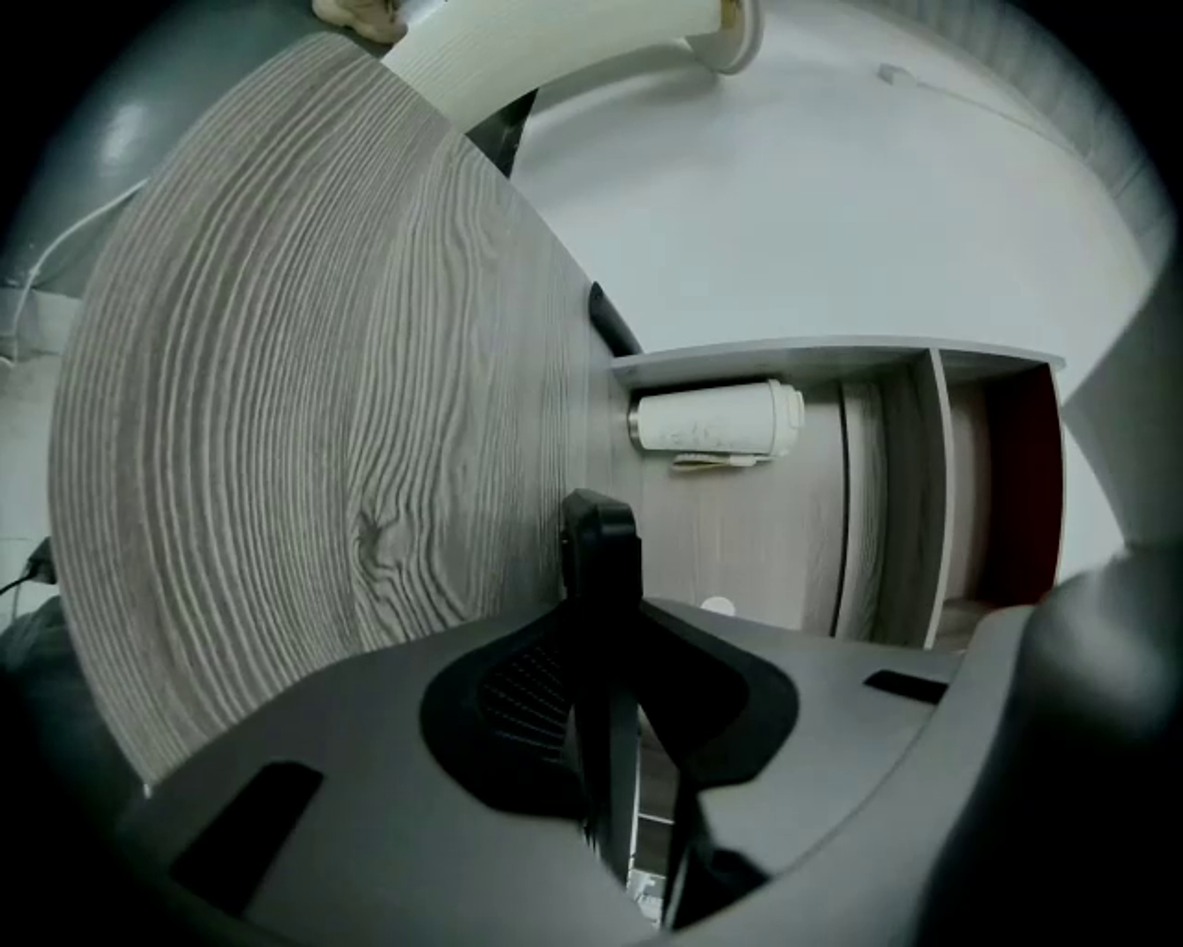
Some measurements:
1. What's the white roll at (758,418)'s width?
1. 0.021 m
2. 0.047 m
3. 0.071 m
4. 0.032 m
3
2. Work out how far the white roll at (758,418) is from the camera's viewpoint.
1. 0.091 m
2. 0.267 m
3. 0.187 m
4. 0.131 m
2
